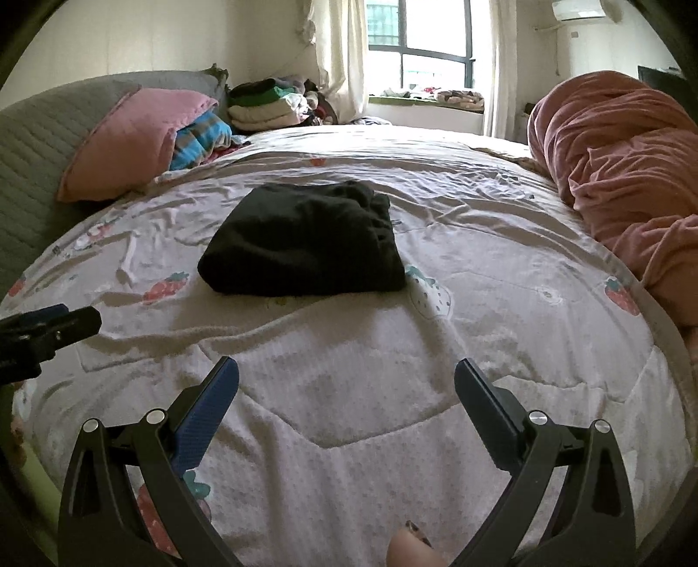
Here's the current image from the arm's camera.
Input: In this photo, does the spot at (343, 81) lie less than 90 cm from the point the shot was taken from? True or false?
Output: False
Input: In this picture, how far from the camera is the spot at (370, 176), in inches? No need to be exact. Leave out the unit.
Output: 22
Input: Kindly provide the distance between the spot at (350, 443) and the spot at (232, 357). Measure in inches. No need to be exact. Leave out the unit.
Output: 4
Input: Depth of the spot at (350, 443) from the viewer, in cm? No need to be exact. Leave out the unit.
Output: 14
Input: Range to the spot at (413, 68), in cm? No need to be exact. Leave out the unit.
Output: 246
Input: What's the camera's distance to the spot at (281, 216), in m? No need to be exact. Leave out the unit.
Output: 0.26
